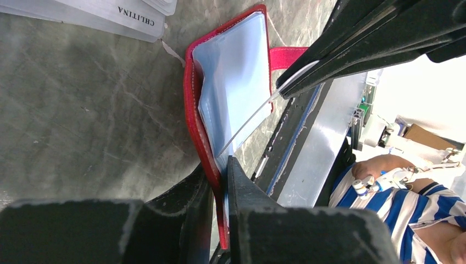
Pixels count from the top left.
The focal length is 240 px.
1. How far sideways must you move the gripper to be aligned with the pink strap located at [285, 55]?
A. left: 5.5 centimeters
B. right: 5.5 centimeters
B
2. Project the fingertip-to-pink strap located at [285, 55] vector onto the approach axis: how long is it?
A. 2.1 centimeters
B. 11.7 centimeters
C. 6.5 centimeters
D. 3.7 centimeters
B
